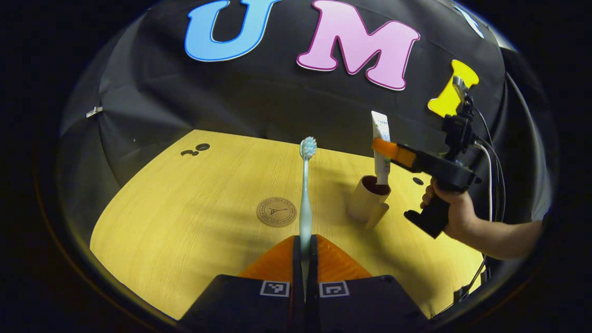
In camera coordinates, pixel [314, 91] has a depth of 485 millimeters.
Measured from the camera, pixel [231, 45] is 355 millimeters away.
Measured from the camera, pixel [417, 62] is 339 millimeters away.
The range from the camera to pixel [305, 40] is 356 millimeters.
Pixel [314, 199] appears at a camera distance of 414 millimeters.
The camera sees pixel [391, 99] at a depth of 464 millimeters.
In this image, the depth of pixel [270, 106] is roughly 535 millimeters.
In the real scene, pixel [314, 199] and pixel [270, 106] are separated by 375 millimeters, point to point.
